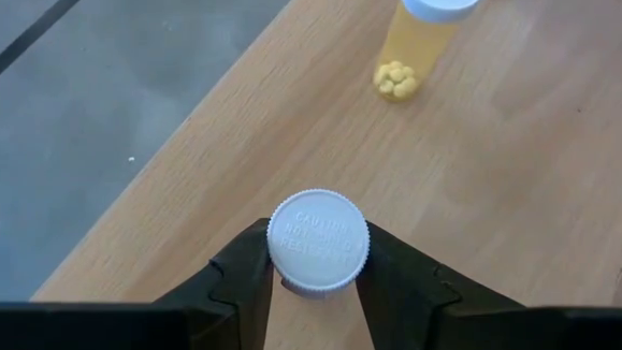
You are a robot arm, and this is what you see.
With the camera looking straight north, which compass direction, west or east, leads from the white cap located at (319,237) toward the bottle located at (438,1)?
East
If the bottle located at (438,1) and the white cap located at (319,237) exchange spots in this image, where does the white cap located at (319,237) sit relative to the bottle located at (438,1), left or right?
Right
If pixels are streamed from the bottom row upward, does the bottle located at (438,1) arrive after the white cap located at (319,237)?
Yes
